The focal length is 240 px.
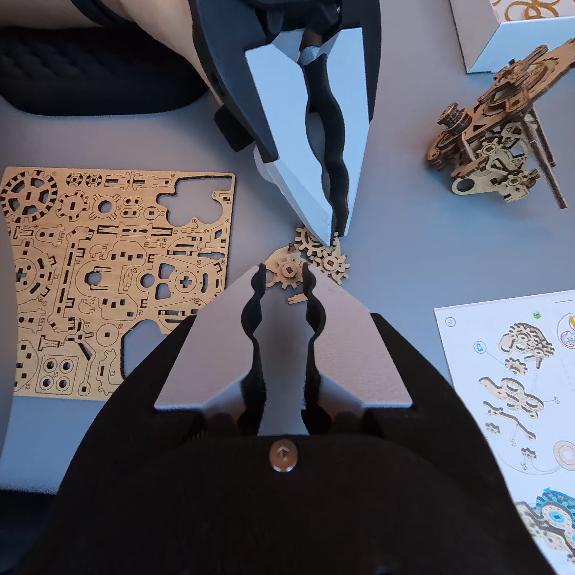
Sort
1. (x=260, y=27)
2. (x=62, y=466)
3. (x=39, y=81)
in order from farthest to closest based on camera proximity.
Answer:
(x=39, y=81)
(x=62, y=466)
(x=260, y=27)

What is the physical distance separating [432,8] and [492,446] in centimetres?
34.2

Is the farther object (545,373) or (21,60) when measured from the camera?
(21,60)

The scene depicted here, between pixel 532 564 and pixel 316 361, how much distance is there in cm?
5.3

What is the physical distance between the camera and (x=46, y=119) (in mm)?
198

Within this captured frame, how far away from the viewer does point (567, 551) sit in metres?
0.13

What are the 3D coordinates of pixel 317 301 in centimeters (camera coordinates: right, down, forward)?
(1.3, 0.6, 10.2)

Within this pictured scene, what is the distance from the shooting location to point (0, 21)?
0.18 meters

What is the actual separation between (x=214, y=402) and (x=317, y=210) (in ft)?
0.37

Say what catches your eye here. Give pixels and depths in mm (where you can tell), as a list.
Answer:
- partly built wooden model (497,146): 140 mm
- wooden parts sheet (107,323): 165 mm
- small loose wooden peg (297,299)
- open instruction booklet (513,389): 152 mm
- white box (513,37): 171 mm

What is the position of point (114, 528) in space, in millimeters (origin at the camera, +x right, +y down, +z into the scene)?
(-29, 41, 41)

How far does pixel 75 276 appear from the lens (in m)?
0.17

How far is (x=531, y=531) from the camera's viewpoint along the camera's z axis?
13.6 cm

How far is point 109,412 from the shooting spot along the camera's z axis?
0.203ft

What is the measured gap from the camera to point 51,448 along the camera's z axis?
0.502 ft

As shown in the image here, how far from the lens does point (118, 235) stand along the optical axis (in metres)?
0.18

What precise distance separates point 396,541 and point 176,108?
0.27 meters

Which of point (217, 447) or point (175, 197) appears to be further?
point (175, 197)
